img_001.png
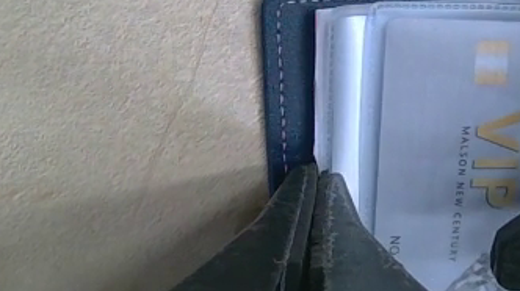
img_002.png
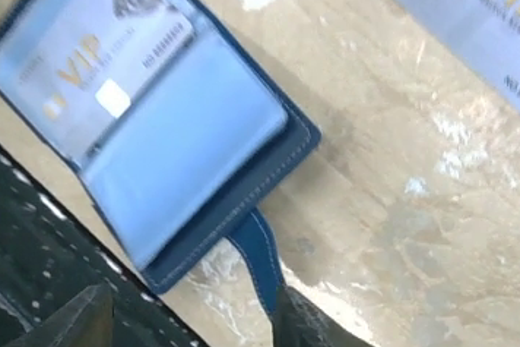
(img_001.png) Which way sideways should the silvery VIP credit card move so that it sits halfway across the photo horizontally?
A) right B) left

B

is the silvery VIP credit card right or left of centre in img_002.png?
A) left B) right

A

